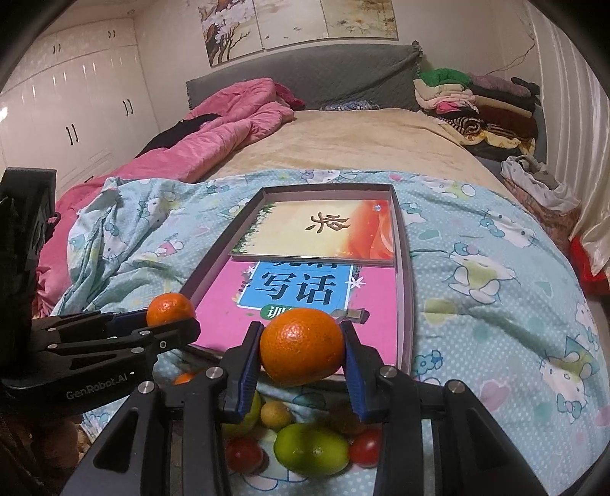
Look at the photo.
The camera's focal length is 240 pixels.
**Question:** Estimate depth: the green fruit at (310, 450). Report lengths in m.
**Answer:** 0.119 metres

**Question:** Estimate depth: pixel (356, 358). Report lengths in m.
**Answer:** 0.084 metres

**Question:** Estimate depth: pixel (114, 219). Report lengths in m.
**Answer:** 0.355 metres

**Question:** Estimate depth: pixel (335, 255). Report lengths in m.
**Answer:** 0.260 metres

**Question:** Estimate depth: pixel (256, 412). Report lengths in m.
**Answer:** 0.149 metres

